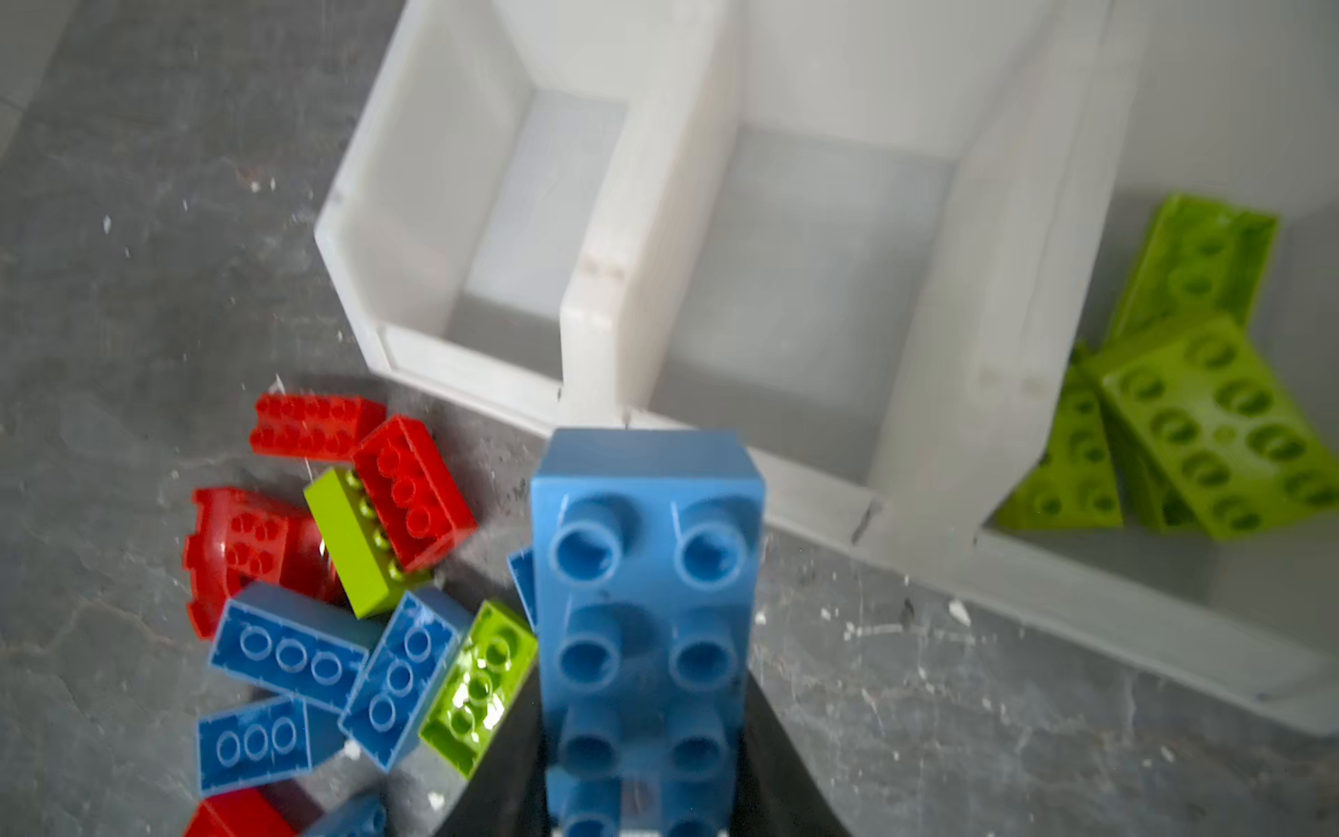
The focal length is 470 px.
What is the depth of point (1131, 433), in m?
0.152
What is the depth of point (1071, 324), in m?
0.122
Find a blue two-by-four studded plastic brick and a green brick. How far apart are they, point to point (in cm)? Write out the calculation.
Blue two-by-four studded plastic brick: pixel (267, 742), depth ~ 22.0 cm
Green brick: pixel (495, 658), depth ~ 21.5 cm
Difference across the image ~ 11.6 cm
Depth difference = 22.0 - 21.5 = 0.5 cm
Total distance = sqrt(difference across the image**2 + depth difference**2) = sqrt(11.6**2 + 0.5**2) = 11.6 cm
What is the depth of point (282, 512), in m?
0.243
